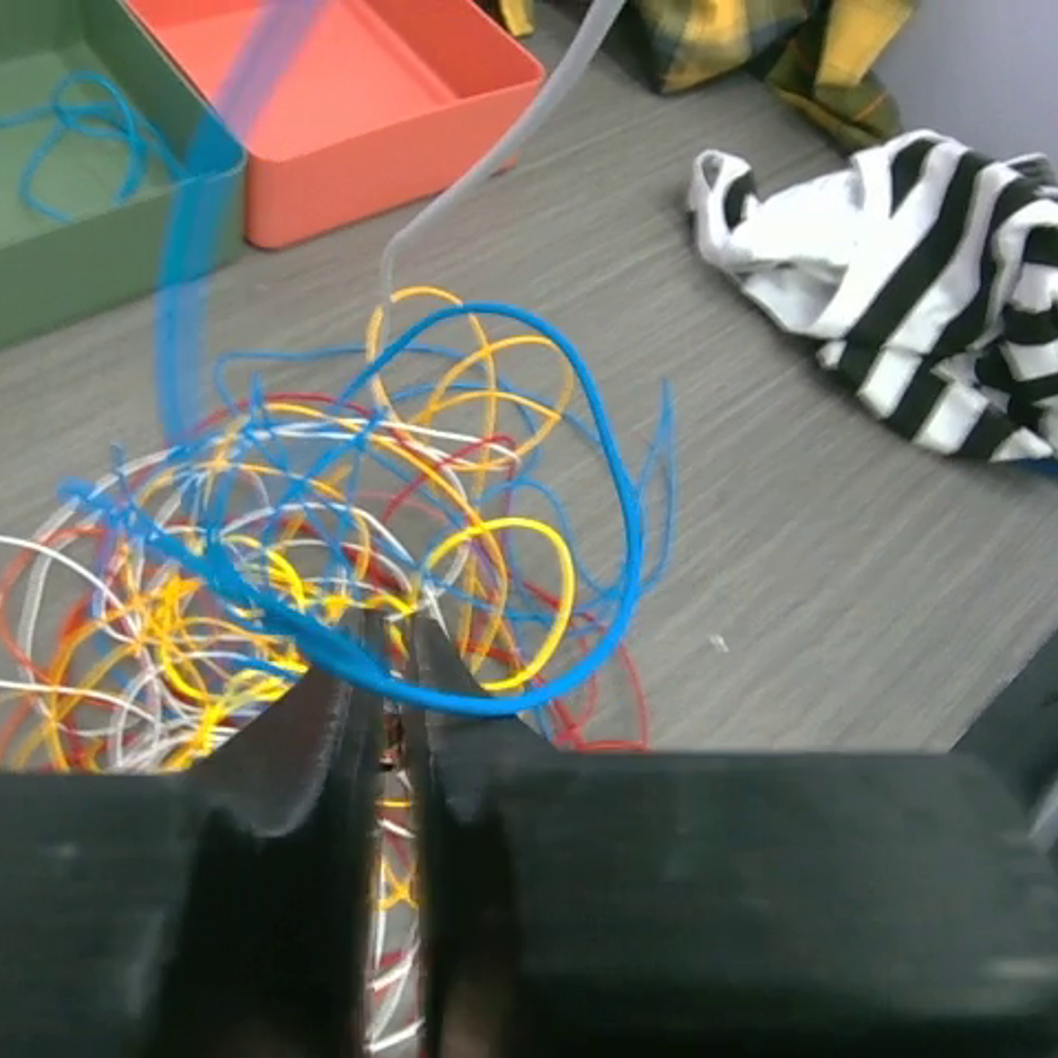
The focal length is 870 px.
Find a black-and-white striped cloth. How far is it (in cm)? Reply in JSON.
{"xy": [951, 281], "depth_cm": 43.0}
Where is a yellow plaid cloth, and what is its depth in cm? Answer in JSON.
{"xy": [814, 49], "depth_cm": 57.1}
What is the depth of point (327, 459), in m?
0.39
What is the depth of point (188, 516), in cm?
36.7
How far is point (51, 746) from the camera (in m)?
0.31
